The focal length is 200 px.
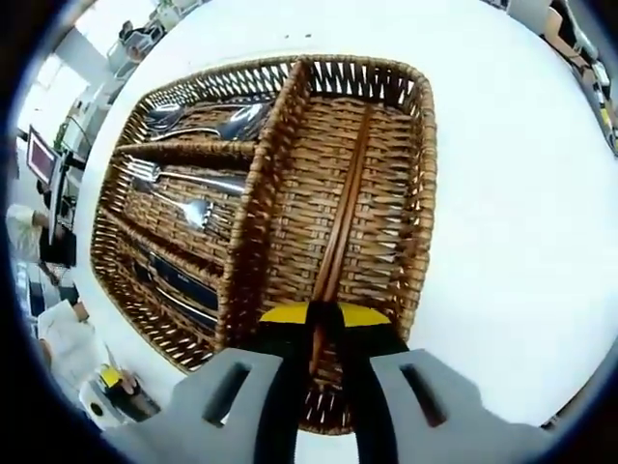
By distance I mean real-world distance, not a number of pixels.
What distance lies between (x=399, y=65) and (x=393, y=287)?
150mm

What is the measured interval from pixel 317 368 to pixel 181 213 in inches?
6.85

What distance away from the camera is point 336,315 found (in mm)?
103

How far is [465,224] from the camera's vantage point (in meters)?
0.127

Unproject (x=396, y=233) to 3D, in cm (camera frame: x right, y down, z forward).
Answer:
(4.9, 1.0, 12.6)

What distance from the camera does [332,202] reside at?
0.449 ft

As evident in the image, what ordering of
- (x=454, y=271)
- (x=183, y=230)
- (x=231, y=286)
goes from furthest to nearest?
1. (x=183, y=230)
2. (x=454, y=271)
3. (x=231, y=286)

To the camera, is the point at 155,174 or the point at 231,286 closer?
the point at 231,286

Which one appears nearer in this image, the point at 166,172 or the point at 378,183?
the point at 378,183

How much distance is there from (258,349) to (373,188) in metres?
0.116

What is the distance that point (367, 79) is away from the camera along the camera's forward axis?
0.416ft

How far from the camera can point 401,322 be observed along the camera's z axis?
81 mm

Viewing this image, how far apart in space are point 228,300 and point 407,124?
17.0 centimetres

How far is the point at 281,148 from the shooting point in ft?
0.426

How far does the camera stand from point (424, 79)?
0.327 feet

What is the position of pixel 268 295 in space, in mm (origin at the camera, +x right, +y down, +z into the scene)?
(-36, 54, 132)

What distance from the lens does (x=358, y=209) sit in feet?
0.439

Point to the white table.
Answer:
(522, 192)

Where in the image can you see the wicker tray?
(421, 146)
